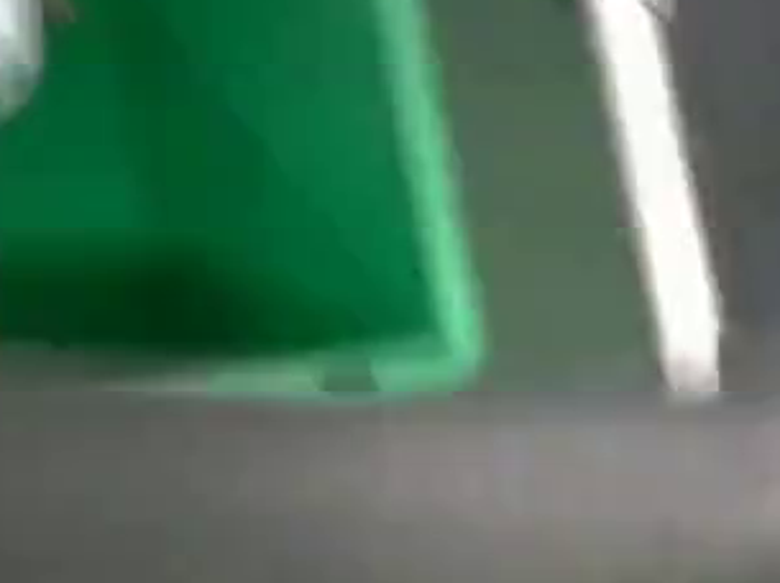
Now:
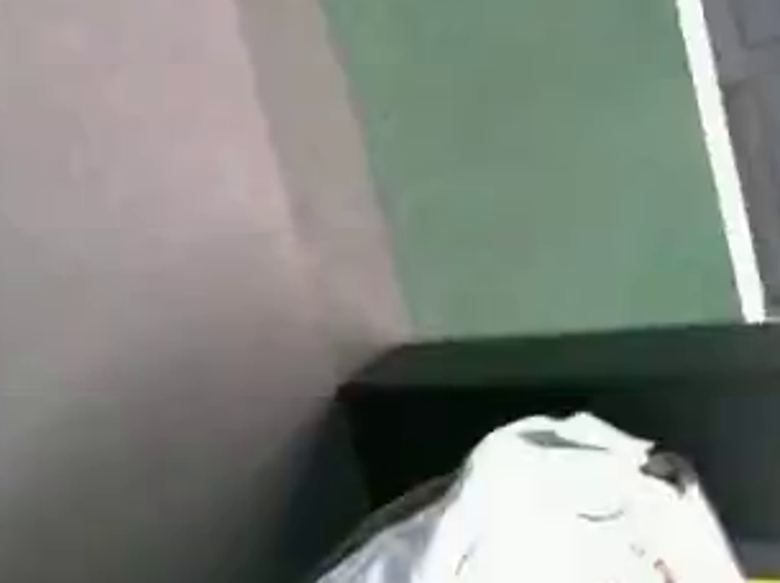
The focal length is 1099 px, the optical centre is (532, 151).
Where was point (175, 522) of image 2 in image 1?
out of view
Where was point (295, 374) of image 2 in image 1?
out of view
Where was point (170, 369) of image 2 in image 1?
out of view
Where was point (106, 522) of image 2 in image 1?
out of view
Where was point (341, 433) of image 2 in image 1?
out of view
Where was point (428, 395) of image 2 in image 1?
out of view
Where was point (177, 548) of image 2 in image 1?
out of view
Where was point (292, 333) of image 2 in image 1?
out of view
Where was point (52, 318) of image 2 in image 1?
out of view
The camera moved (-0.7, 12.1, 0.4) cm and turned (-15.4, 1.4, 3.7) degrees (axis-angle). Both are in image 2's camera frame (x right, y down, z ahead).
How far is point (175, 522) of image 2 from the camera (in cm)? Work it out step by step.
Same point in image 1: out of view, so can't triangulate
Depth by eye: about 27.6 cm
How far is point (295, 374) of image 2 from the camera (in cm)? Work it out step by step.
Same point in image 1: out of view, so can't triangulate
Depth by eye: about 32.1 cm
